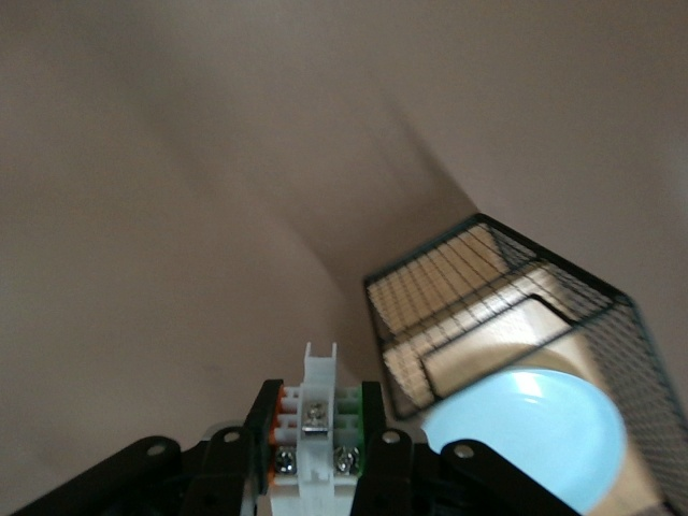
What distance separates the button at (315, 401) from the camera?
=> ~5.2 in.
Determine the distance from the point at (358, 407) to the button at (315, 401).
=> ~0.6 in.
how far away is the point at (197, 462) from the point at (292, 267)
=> ~14.8 in.
